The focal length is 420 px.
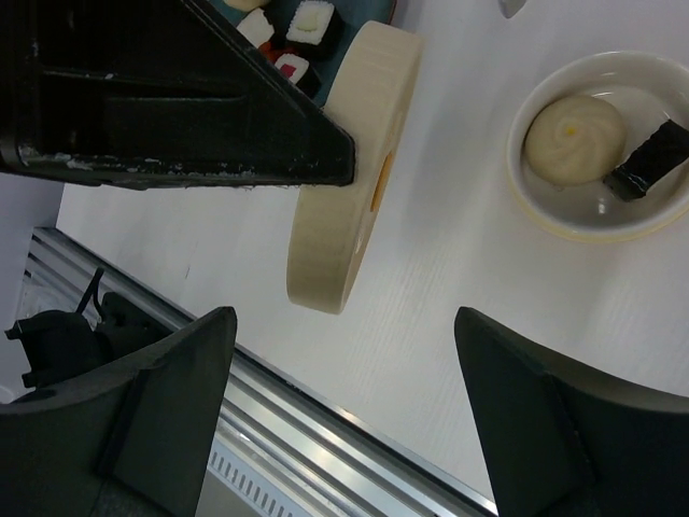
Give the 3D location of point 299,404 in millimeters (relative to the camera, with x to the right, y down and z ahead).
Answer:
(-48, 139, 415)

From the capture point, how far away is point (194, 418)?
109 millimetres

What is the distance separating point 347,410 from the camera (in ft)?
1.283

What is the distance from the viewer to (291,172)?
118 millimetres

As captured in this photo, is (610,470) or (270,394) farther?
(270,394)

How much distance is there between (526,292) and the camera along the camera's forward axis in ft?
1.043

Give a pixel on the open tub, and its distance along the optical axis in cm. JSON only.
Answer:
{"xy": [560, 221], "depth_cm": 25.8}

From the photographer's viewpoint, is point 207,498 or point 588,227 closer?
point 588,227

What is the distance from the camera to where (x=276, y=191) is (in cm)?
42.8

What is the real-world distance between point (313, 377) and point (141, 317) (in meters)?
0.242

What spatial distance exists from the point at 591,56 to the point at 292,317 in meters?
0.317

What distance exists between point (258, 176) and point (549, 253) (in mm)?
260

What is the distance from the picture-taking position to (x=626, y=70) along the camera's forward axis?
25.4 centimetres

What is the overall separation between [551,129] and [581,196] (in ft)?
0.172

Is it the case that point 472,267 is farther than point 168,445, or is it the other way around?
point 472,267

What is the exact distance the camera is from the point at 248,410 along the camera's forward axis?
44.6cm

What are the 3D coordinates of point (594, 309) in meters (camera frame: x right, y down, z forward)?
(0.174, 0.033, 0.297)

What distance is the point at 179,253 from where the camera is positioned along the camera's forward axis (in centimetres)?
49.5
